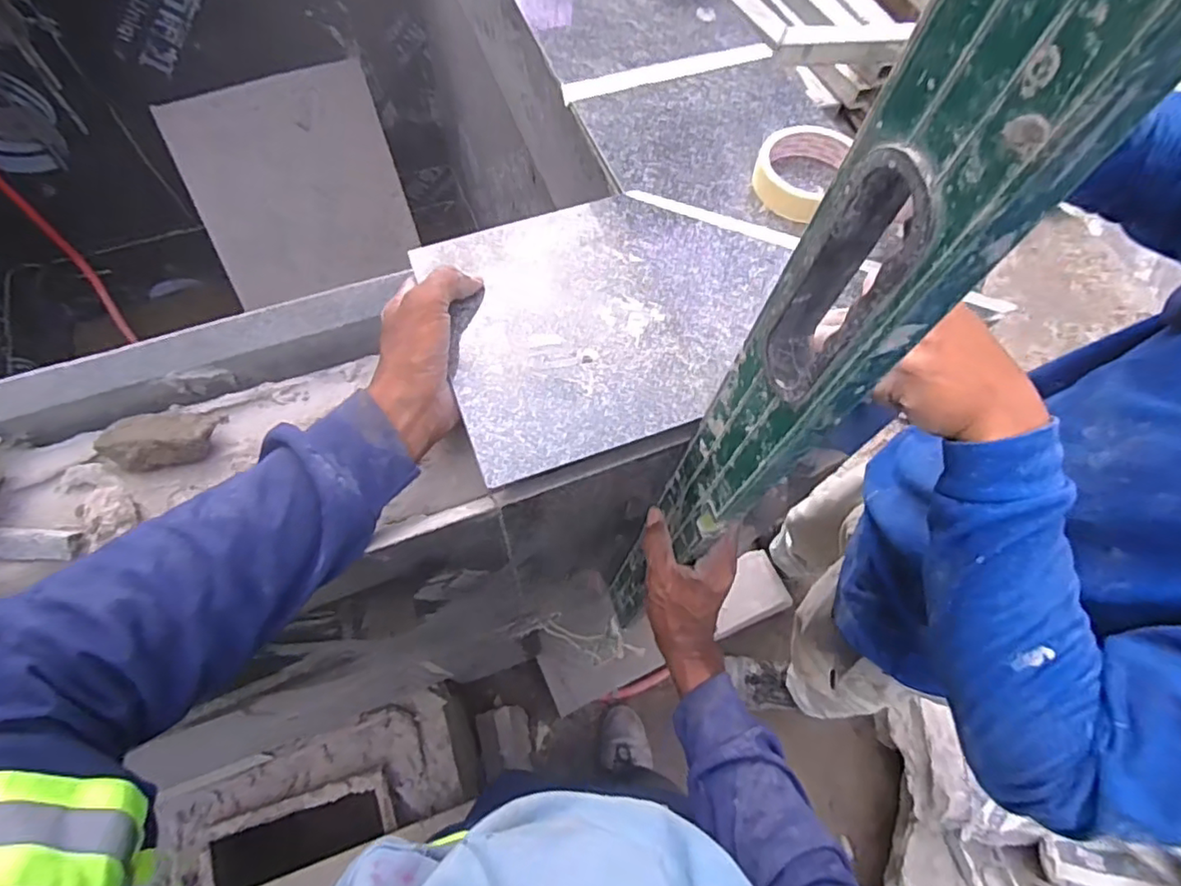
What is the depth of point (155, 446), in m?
0.418
